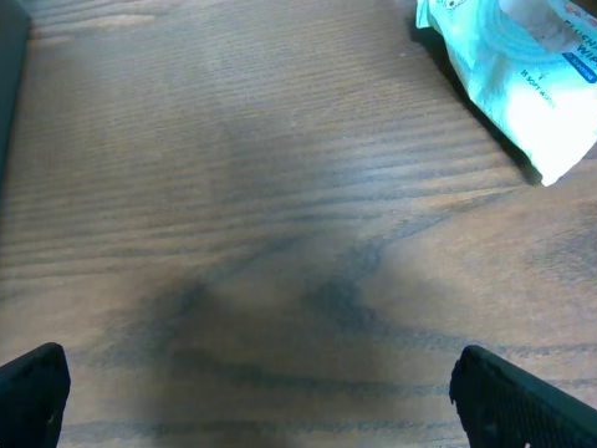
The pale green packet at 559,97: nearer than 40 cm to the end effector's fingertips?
Yes.

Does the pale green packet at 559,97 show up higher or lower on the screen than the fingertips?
Higher.

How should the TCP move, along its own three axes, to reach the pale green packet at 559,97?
Right by 13.8 cm, up by 4.4 cm, forward by 11.8 cm.

